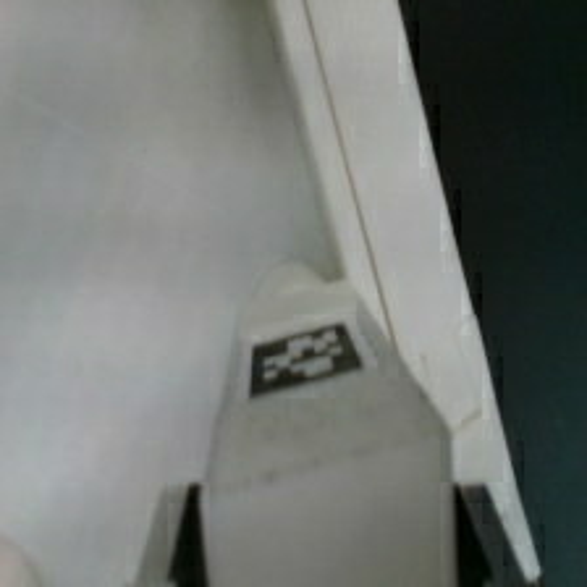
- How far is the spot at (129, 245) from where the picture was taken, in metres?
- Its depth is about 0.139 m.
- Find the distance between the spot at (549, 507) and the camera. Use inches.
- Looks like 6.0 in.
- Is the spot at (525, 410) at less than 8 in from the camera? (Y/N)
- Y.
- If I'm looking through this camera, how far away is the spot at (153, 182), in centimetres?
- The camera is 13.7 cm from the spot at (153, 182).
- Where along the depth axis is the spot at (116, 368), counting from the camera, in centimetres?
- About 14.5 cm.
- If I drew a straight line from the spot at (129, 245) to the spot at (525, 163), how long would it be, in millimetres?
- Straight line: 133 mm.
